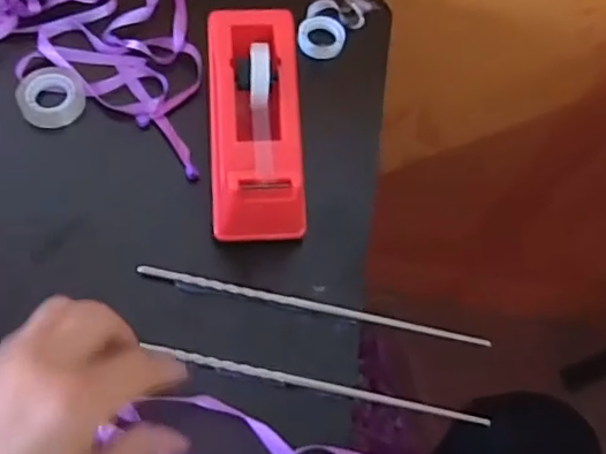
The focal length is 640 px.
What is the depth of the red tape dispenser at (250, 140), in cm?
43.4
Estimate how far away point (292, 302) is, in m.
0.41
